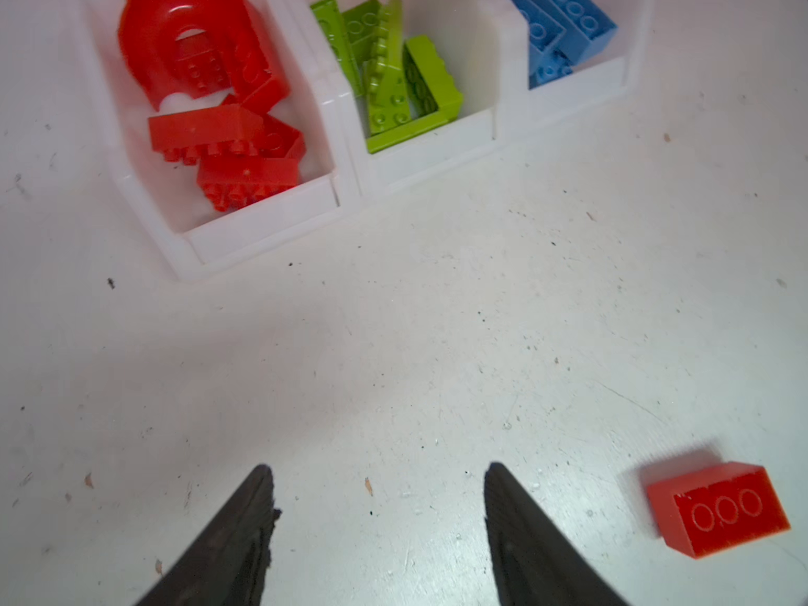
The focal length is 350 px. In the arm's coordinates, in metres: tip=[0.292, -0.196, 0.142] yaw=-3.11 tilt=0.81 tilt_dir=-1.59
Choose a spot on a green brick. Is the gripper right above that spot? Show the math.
Green brick: at (325, 7)
Going straight down, the gripper lands at: (363, 451)
Offset right in the image: about -0.033 m
Offset up in the image: about 0.286 m
Image right, in the arm's axes = (cos(yaw), sin(yaw)) = (cos(-3.11), sin(-3.11)) = (-1.000, -0.032)
Image up, in the arm's axes = (-sin(yaw), cos(yaw)) = (0.032, -1.000)
Move = offset right * image right + offset up * image up = -0.033 * (-1.000, -0.032) + 0.286 * (0.032, -1.000) = (0.042, -0.285) m
Target = tip + move = (0.292, -0.196) + (0.042, -0.285) = (0.334, -0.481) m
Length of the move = sqrt(0.042^2 + (-0.285)^2) = 0.288 m
Lined up (within 0.02 m)? 0.288 >= 0.02, so no
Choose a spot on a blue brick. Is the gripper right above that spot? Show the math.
Blue brick: at (563, 2)
Going straight down, the gripper lands at: (363, 451)
Offset right in the image: about 0.150 m
Offset up in the image: about 0.301 m
Image right, in the arm's axes = (cos(yaw), sin(yaw)) = (cos(-3.11), sin(-3.11)) = (-1.000, -0.032)
Image up, in the arm's axes = (-sin(yaw), cos(yaw)) = (0.032, -1.000)
Move = offset right * image right + offset up * image up = 0.150 * (-1.000, -0.032) + 0.301 * (0.032, -1.000) = (-0.140, -0.306) m
Target = tip + move = (0.292, -0.196) + (-0.140, -0.306) = (0.152, -0.502) m
Length of the move = sqrt((-0.140)^2 + (-0.306)^2) = 0.337 m
Lined up (within 0.02 m)? 0.337 >= 0.02, so no
